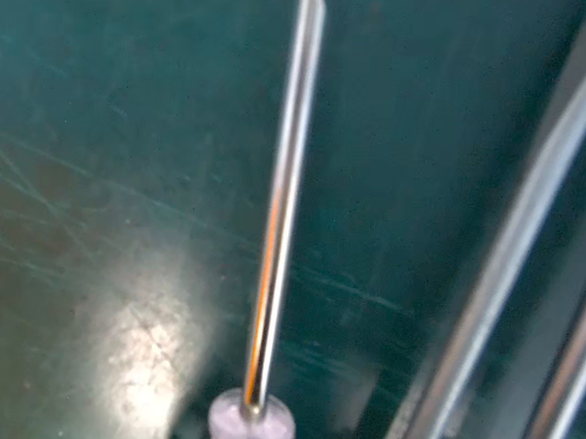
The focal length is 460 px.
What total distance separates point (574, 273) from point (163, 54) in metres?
0.073

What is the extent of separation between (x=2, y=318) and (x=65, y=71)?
4.7cm

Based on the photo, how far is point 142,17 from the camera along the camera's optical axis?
0.071 m

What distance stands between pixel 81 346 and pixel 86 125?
0.131 feet

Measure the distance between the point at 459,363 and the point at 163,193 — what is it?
5.6 cm

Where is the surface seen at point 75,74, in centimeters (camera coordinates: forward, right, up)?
(7.2, -3.6, 2.2)

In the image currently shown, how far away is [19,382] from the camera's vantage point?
85 mm

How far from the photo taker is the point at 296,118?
7.4 cm

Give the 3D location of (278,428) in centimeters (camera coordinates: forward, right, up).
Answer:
(8.5, -0.3, -3.7)

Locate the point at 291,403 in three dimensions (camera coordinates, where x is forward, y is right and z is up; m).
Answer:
(0.087, -0.001, -0.033)

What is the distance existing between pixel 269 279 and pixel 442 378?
33mm

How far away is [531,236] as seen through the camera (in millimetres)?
77

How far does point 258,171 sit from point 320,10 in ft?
0.078

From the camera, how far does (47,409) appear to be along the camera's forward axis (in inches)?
3.42

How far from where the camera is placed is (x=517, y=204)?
76 mm

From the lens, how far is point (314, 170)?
77mm

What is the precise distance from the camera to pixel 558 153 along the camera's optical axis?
0.243 feet

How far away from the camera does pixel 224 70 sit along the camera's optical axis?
73 mm
